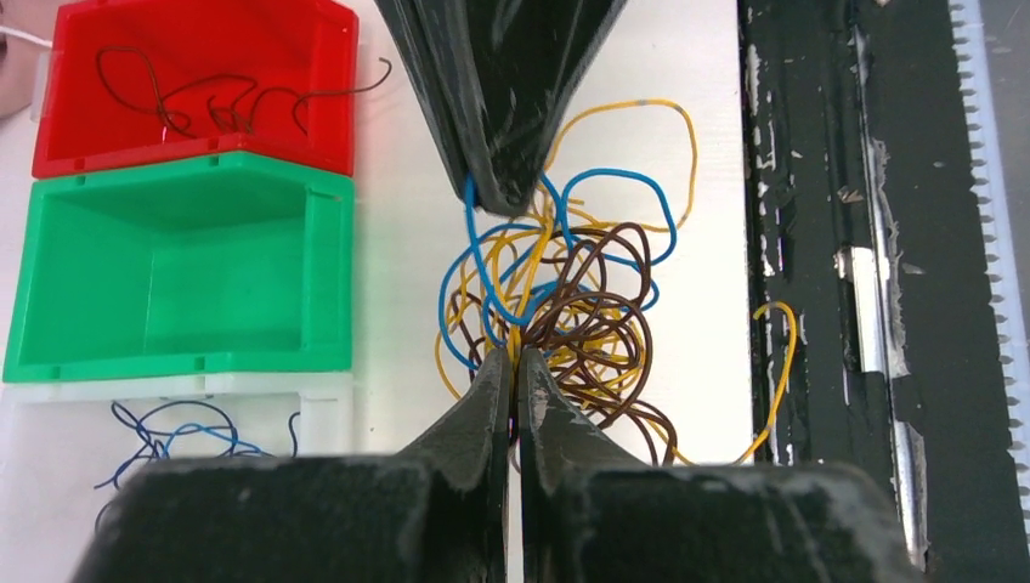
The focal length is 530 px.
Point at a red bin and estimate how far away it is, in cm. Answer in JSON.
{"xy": [191, 78], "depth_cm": 38.4}
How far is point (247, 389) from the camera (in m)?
0.269
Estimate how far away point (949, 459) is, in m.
0.266
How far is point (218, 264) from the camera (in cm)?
36.6
